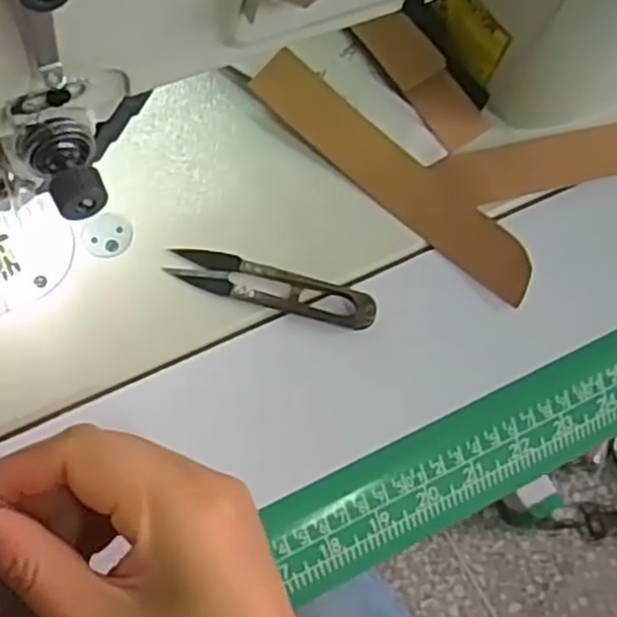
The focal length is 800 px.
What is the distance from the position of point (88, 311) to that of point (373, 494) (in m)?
0.16

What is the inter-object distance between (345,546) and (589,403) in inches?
5.31

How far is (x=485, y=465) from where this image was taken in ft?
1.24

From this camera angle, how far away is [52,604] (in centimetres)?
22.6

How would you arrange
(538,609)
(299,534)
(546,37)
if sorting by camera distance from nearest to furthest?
(299,534) < (546,37) < (538,609)

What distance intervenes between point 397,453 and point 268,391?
0.06 meters

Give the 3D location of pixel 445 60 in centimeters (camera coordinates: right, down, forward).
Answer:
(7.3, -13.3, 43.4)

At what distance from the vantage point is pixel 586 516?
3.712 ft

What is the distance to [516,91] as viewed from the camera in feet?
1.36

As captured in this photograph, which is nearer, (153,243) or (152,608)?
(152,608)

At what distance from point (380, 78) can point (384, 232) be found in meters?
0.09

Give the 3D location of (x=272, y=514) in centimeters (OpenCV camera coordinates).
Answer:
(-1.6, 8.9, 34.4)

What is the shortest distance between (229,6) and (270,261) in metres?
0.16

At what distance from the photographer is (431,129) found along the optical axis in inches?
16.66

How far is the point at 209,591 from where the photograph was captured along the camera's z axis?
0.22 m

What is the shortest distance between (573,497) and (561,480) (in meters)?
0.03

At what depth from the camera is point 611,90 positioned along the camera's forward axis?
42.8 centimetres

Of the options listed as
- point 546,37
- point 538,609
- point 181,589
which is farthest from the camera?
point 538,609

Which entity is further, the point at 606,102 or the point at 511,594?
the point at 511,594

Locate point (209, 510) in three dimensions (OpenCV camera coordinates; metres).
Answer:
(-0.029, 0.058, 0.226)

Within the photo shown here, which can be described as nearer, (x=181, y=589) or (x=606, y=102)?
(x=181, y=589)

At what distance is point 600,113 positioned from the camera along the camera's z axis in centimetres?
43.7

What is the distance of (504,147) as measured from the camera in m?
0.43
